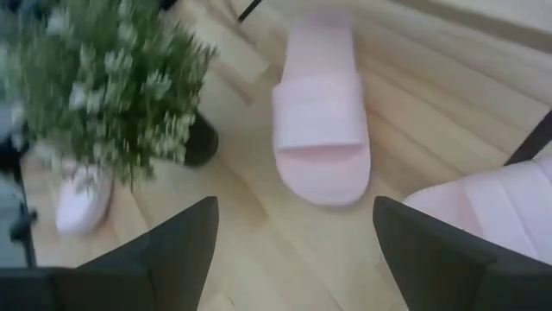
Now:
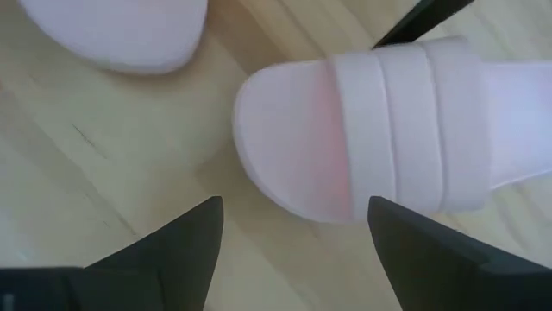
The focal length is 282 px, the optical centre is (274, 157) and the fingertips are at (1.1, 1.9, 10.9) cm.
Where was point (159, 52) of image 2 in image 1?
[345, 194]
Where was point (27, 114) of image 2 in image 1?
[280, 231]
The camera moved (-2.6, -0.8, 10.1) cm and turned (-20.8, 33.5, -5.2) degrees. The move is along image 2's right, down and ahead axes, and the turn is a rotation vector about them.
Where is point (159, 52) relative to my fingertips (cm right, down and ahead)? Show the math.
In image 1: (345, 194)
Lens distortion: small
With the camera's turn undone = (345, 194) rotated by (20.8, -33.5, 5.2) degrees = (174, 85)
Shift in y = 85 - 52 = 33 px
Pixels from centre = 85 - 157 = -72 px
Depth = (focal length × move down - pixels from centre × move ahead) / shift = (282 × (-0.8) - (-72) × 10.1) / 33 = (-225.6 - (-727.2)) / 33 = 501.6 / 33 = 15.2 cm
Right of the camera = (x - centre x) × depth / focal length = (159 - 274) × 15.2 / 282 = -6.2 cm
Down from the camera = (y - centre y) × depth / focal length = (52 - 157) × 15.2 / 282 = -5.7 cm
From the fingertips = (right, down, depth) - fingertips = (-6.2, -5.7, 15.2) - (1.1, 1.9, 10.9) = (-7.3, -7.6, 4.3) cm
Would closing now pinch that exact spot? no
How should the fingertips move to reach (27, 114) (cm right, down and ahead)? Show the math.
In image 1: (280, 231)
Lens distortion: too large to triangulate
Depth by eye ≈ 15.6 cm
Right of the camera ≈ -13.9 cm
Down from the camera ≈ -2.4 cm
From the fingertips = (right, down, depth) - fingertips = (-13.9, -2.4, 15.6) - (1.1, 1.9, 10.9) = (-15.0, -4.3, 4.7) cm
Would closing now pinch that exact spot? no
